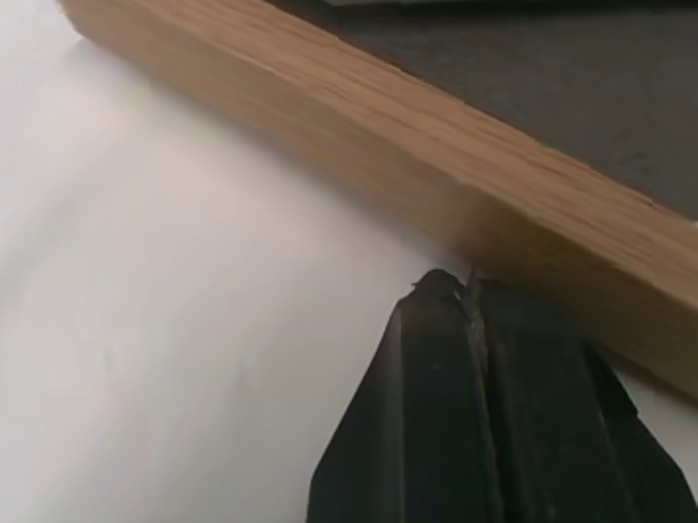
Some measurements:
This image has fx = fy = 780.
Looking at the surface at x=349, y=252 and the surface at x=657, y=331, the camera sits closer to the surface at x=657, y=331.
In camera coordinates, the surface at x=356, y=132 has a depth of 8.8 centimeters.
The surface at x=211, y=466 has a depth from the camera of 9.5 centimeters.
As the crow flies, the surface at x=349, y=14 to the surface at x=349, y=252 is 3.1 centimeters.
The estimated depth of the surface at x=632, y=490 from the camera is 6.4 centimeters.
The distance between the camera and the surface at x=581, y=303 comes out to 8.8 centimeters.
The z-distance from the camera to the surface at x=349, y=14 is 9.7 centimeters.
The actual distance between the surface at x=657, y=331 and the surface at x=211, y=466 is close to 5.4 centimeters.
